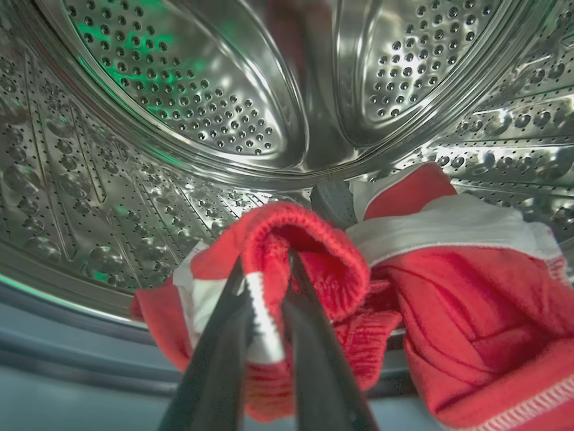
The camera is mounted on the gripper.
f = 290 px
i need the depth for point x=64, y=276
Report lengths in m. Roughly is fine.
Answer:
0.15 m
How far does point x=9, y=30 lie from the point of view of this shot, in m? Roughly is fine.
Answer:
0.26 m
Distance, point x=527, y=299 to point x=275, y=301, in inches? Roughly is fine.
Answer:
4 in
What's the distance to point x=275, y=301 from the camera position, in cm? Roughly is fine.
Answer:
8 cm
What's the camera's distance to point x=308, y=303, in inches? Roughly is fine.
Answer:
3 in
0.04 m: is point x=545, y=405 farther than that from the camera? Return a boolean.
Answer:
true
